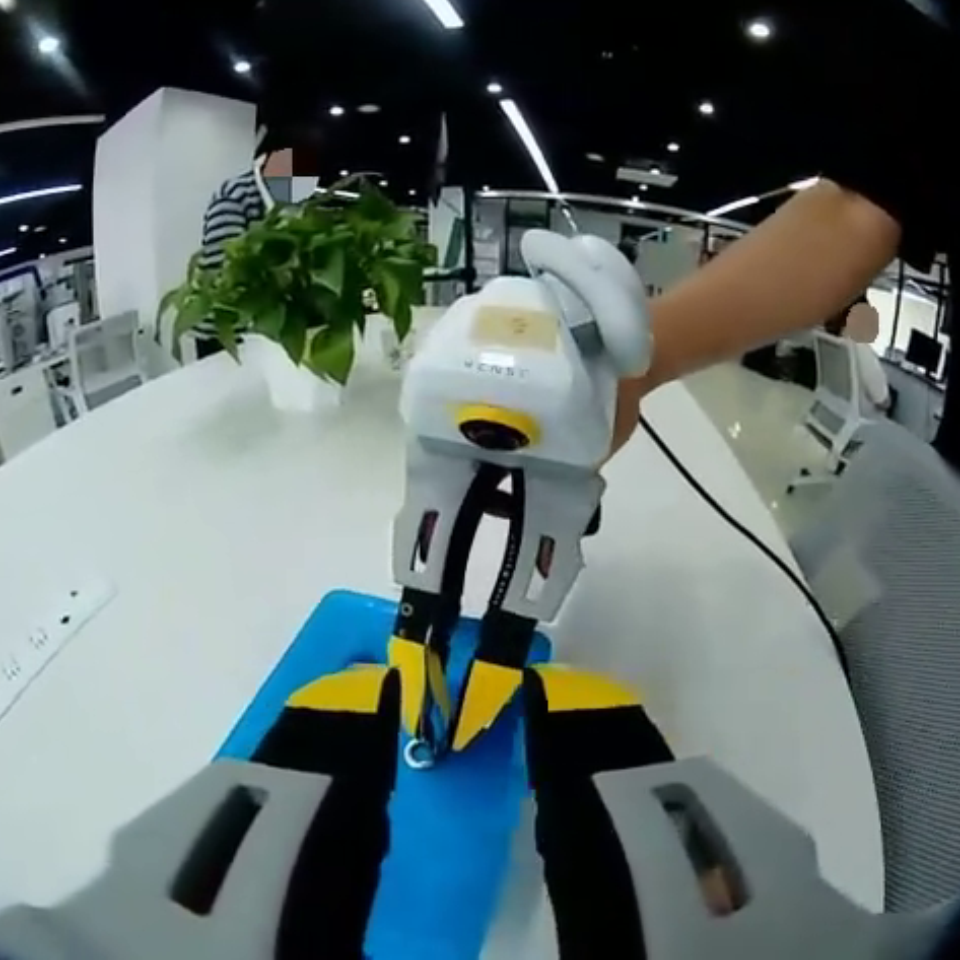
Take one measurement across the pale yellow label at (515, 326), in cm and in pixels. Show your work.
True size ≈ 2.5 cm
Endpoints: (474, 323), (557, 331)
Apparent size = √((557 - 474)² + (331 - 323)²) = 83 px
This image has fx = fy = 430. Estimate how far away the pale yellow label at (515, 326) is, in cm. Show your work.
Distance = focal length × true size / apparent size = 430 × 2.5 / 83 = 13.0 cm
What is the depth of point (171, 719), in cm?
18.2
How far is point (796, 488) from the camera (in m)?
2.009
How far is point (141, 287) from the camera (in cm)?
216.1
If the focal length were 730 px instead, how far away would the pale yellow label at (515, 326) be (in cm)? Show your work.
Distance = focal length × true size / apparent size = 730 × 2.5 / 83 = 22.0 cm
